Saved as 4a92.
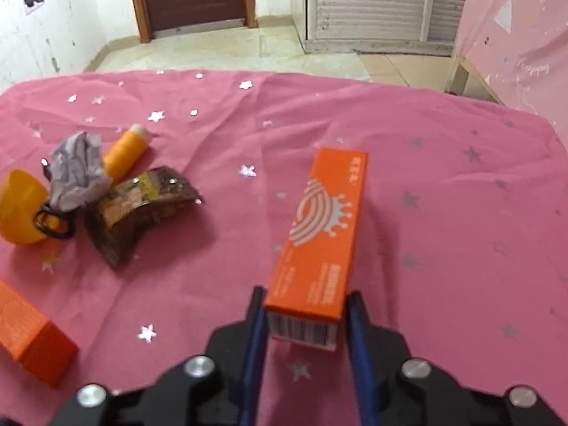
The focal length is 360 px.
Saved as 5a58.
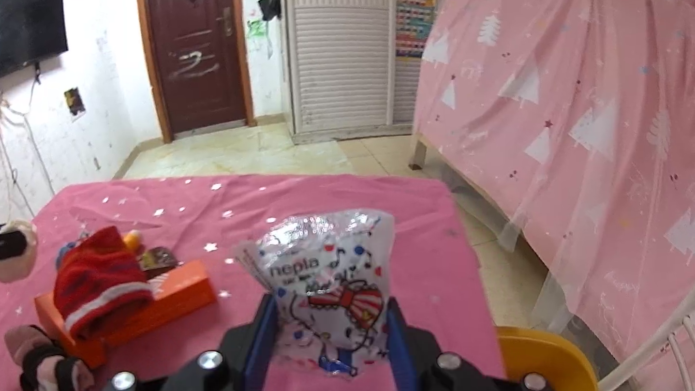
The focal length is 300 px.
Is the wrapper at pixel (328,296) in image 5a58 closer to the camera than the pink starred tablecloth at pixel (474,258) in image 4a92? yes
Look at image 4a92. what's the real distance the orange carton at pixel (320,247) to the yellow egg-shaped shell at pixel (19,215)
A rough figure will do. ~151 mm
